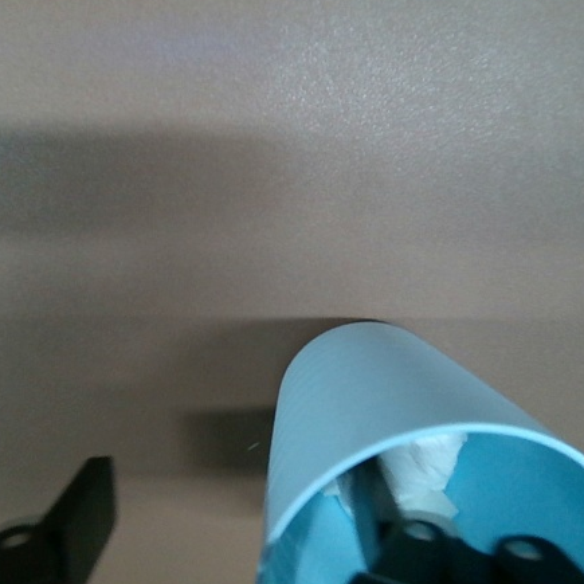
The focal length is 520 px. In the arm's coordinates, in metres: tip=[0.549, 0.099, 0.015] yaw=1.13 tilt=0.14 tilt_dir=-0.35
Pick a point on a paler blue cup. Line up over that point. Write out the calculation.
Paler blue cup: pixel (367, 388)
Going straight down, the gripper lands at: (236, 433)
Offset right in the picture ≈ 0.033 m
Offset up in the picture ≈ 0.045 m
Picture right, in the arm's axes = (cos(yaw), sin(yaw)) = (cos(1.13), sin(1.13)) = (0.427, 0.904)
Picture up, in the arm's axes = (-sin(yaw), cos(yaw)) = (-0.904, 0.427)
Move = offset right × picture right + offset up × picture up = 0.033 × (0.427, 0.904) + 0.045 × (-0.904, 0.427) = (-0.027, 0.049) m
Goal = tip + move = (0.549, 0.099) + (-0.027, 0.049) = (0.522, 0.148) m
Distance to move = √((-0.027)² + 0.049²) = 0.056 m
Lined up already (within 0.02 m)? 0.056 ≥ 0.02, so no
